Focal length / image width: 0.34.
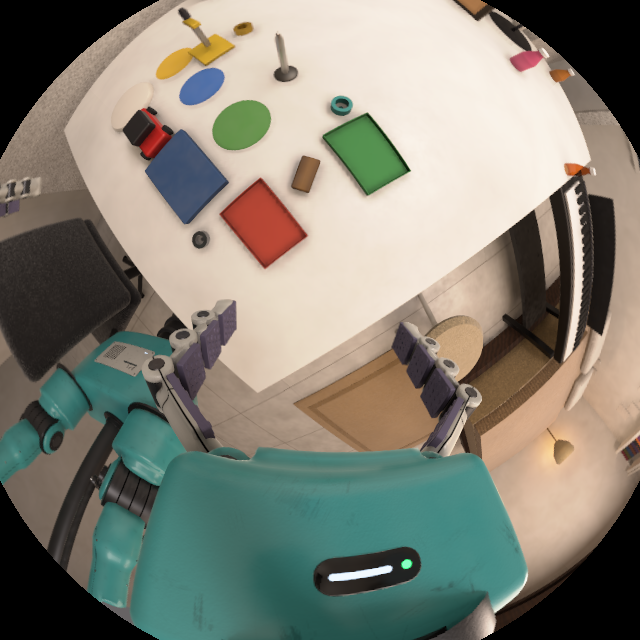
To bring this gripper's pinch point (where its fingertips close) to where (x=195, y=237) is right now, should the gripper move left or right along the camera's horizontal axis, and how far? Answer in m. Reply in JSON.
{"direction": "left", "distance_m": 0.247}

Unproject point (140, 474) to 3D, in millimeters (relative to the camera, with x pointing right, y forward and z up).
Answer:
(-303, 205, -261)

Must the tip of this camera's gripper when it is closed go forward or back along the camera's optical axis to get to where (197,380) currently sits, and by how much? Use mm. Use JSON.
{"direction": "back", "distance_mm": 61}

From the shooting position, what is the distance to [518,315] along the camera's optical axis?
4.533ft

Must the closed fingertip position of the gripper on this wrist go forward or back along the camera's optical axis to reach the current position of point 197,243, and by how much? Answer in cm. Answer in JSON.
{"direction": "forward", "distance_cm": 21.7}

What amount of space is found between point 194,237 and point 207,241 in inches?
1.21

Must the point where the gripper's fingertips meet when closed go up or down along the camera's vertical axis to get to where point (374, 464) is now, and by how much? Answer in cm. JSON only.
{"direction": "down", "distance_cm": 3.1}

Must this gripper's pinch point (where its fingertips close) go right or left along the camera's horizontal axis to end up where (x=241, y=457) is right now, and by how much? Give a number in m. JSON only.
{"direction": "left", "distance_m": 0.020}

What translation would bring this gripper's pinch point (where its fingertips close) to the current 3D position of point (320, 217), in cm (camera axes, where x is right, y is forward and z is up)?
(0.2, 22.0, 19.4)

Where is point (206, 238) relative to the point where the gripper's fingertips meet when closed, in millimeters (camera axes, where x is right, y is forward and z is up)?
(-221, 212, 163)

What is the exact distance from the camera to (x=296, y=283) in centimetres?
42.7

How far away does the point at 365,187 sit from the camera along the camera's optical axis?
340mm

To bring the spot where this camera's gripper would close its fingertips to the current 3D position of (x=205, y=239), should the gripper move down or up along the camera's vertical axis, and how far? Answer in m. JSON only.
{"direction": "up", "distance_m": 0.161}

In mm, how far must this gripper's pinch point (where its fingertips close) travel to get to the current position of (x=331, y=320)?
319

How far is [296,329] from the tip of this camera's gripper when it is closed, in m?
0.330

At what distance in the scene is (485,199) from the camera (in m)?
0.340

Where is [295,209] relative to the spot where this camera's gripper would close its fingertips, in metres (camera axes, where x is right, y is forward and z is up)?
(-0.044, 0.212, 0.208)

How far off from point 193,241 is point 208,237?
3.3 centimetres

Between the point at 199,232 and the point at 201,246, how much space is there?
2.9 centimetres

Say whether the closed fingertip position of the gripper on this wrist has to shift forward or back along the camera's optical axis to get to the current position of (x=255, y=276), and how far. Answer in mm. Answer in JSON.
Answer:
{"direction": "forward", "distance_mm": 267}
